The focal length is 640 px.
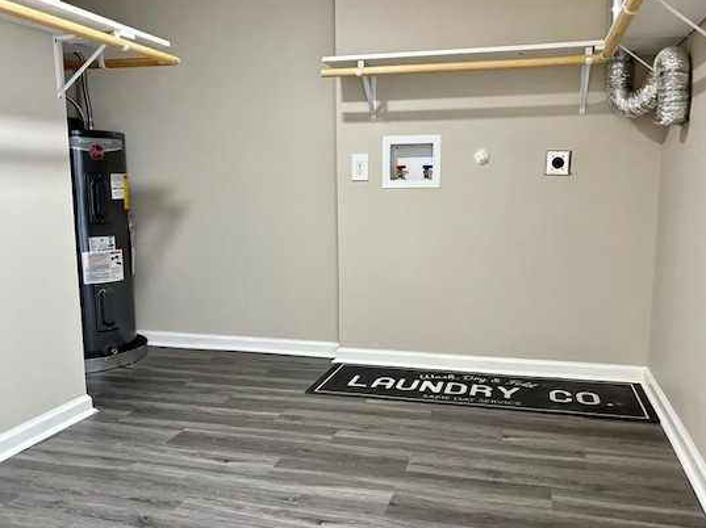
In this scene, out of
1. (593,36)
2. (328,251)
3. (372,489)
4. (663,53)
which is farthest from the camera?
(328,251)

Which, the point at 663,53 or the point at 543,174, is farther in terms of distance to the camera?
the point at 543,174

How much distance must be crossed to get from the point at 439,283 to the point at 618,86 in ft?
4.70

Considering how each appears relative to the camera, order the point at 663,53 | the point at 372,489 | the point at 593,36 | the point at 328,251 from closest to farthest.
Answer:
the point at 372,489 → the point at 663,53 → the point at 593,36 → the point at 328,251

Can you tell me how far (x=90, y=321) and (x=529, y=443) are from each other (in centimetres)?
265

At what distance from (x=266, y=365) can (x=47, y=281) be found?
148cm

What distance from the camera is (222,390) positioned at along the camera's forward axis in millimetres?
3572

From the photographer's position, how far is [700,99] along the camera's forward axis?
2.68 metres

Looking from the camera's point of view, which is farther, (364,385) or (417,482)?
(364,385)

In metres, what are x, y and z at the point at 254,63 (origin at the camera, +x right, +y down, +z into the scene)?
(-0.63, -1.28, 4.16)

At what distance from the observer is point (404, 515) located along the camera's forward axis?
7.34 ft

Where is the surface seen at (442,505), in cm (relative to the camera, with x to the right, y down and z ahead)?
(32, 87, 230)

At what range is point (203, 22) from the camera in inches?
166

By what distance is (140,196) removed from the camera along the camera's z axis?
4.49 meters

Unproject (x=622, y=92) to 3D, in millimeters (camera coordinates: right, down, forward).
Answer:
(1382, -879, 3310)

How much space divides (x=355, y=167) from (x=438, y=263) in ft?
2.51

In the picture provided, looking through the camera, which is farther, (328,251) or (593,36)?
(328,251)

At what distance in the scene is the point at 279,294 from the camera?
430cm

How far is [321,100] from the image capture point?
407cm

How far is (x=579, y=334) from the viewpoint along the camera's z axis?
3.66 meters

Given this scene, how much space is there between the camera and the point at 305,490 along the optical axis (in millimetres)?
2424

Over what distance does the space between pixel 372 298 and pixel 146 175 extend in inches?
71.5

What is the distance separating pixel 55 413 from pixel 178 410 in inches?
22.3
